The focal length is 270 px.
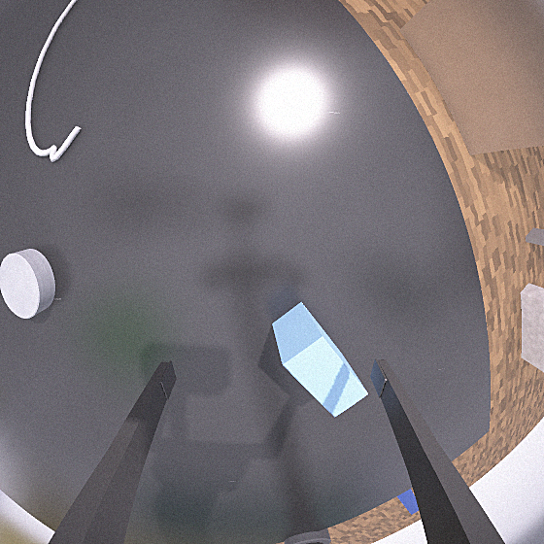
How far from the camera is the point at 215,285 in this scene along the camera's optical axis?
198 millimetres

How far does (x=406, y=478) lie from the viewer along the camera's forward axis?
301mm

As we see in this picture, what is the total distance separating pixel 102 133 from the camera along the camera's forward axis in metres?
0.160

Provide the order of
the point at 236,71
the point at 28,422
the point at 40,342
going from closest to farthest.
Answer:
the point at 236,71
the point at 40,342
the point at 28,422

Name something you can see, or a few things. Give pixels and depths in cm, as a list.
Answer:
- cylinder [26, 283]: 15.4 cm
- box [317, 360]: 15.1 cm

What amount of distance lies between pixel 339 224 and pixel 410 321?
11.7cm

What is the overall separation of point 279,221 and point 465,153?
142.2 cm

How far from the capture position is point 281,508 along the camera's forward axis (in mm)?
282

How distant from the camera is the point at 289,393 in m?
0.228

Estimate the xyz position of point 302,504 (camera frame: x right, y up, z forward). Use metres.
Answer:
(0.045, -0.343, 0.284)

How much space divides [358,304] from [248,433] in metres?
0.170

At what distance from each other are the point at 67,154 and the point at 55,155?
11mm

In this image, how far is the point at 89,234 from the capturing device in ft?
0.582

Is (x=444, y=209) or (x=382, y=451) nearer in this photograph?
(x=444, y=209)

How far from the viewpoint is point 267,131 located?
0.576ft

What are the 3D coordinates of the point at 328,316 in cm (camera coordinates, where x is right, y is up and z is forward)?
(4.7, -3.6, 21.3)

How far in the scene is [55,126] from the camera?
15.1 centimetres

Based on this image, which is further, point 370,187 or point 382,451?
point 382,451
